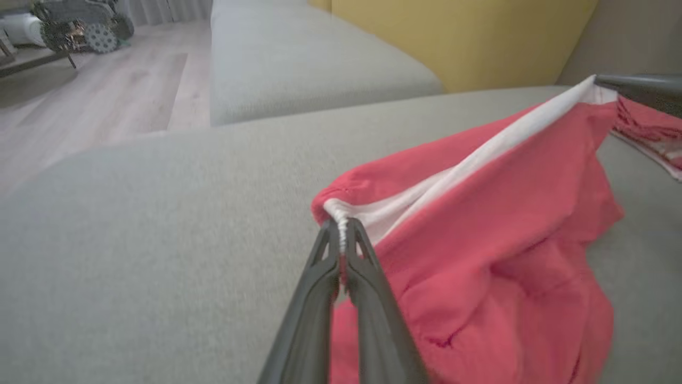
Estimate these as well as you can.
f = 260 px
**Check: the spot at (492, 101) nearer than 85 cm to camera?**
Yes

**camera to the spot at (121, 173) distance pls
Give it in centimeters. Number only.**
29.1

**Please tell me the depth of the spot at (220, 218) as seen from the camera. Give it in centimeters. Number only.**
23.6

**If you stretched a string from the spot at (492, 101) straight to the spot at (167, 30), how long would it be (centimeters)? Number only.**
317.4

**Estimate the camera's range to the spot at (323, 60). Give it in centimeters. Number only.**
61.8

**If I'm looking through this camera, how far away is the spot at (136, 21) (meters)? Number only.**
2.545

